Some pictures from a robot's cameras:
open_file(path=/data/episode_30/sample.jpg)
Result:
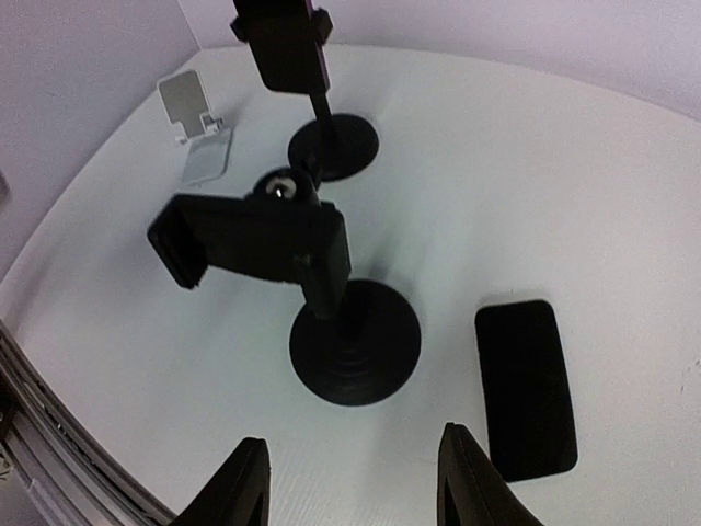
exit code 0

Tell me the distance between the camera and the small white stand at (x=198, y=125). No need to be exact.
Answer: 46 cm from the camera.
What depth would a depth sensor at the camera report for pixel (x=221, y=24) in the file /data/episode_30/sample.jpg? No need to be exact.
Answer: Roughly 68 cm from the viewpoint.
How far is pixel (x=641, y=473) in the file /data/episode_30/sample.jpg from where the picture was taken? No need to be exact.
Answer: Roughly 21 cm.
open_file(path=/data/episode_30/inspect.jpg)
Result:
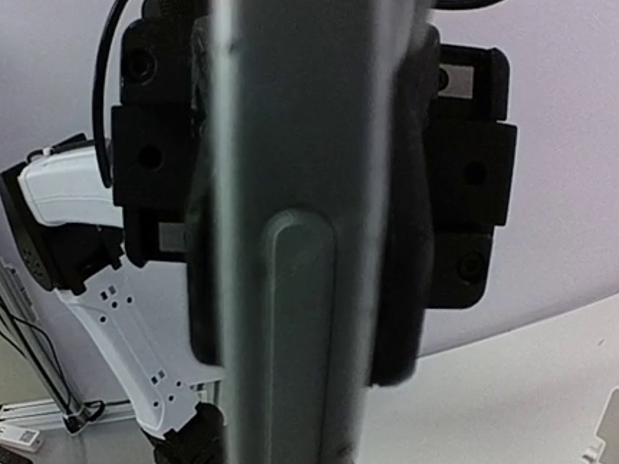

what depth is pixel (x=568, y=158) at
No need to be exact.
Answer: Looks like 65 cm.
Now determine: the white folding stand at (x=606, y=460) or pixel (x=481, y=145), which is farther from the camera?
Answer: The white folding stand at (x=606, y=460) is further.
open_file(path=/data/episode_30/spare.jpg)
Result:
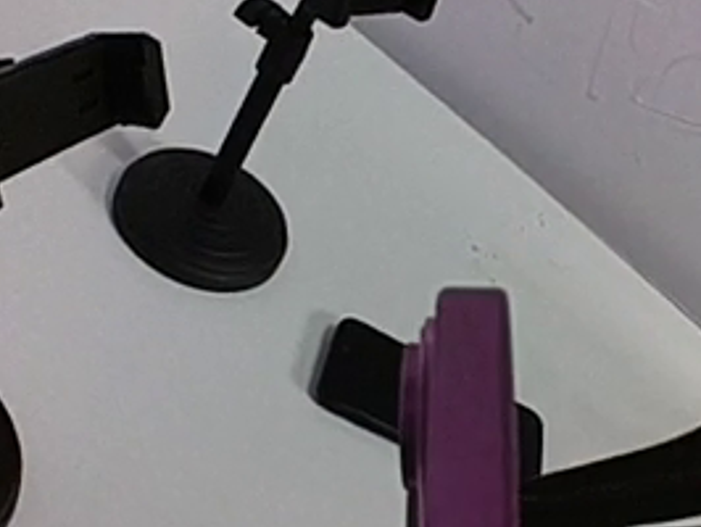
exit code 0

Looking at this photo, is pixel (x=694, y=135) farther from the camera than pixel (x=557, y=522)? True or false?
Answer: true
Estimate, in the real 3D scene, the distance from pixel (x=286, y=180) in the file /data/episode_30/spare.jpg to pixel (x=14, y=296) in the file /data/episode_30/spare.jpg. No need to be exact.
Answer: Approximately 23 cm.
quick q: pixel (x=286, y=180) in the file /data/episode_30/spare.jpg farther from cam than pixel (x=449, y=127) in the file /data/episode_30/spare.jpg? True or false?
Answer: false
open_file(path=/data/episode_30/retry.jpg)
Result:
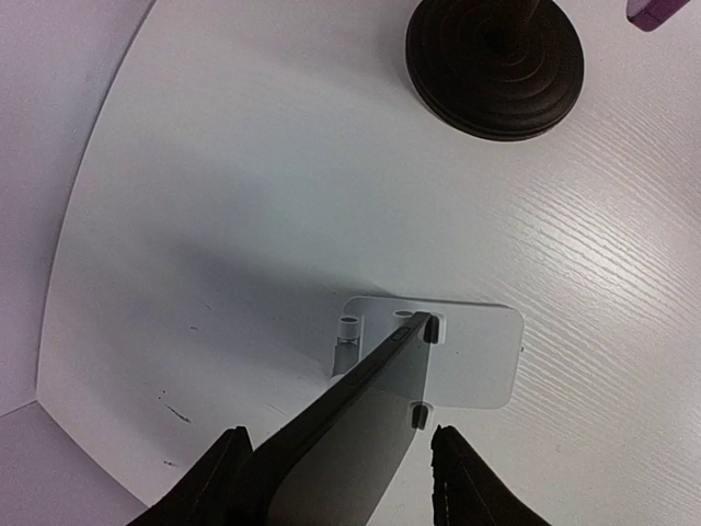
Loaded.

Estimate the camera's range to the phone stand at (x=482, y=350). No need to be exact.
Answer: Its depth is about 21 cm.
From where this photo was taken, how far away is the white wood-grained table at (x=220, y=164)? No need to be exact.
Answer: Maybe 24 cm.
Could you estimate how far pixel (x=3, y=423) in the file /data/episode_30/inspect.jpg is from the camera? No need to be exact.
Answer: Approximately 75 cm.
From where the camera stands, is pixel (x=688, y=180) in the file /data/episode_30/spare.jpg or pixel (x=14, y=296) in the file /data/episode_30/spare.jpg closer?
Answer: pixel (x=14, y=296) in the file /data/episode_30/spare.jpg
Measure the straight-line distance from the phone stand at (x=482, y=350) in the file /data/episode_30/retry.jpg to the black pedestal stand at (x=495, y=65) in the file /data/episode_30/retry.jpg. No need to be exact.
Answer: Estimated: 17 cm.
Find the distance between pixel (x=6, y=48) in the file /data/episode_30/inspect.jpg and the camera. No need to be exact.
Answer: The depth is 51 cm.
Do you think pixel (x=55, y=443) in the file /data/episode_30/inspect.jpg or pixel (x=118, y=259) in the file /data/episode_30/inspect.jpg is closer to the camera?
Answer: It's pixel (x=118, y=259) in the file /data/episode_30/inspect.jpg.
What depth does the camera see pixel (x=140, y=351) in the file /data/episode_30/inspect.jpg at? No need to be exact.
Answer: Approximately 46 cm.
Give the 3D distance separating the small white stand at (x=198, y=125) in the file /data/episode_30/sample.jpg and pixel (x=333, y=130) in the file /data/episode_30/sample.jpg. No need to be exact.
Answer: Just about 19 cm.
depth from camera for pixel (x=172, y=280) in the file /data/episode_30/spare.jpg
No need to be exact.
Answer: Roughly 51 cm.
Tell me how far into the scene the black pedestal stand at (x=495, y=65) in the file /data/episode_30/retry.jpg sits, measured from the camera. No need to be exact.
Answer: 18 cm from the camera.
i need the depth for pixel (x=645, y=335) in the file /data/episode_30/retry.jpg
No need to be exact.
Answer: 19 cm from the camera.
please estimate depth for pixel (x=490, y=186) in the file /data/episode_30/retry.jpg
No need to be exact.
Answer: Approximately 20 cm.
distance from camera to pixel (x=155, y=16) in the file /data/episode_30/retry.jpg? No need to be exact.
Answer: About 24 cm.
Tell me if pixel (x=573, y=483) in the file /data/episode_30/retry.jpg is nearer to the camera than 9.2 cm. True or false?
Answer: false
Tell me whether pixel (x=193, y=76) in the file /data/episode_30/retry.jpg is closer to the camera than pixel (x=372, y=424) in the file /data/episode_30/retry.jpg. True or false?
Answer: false
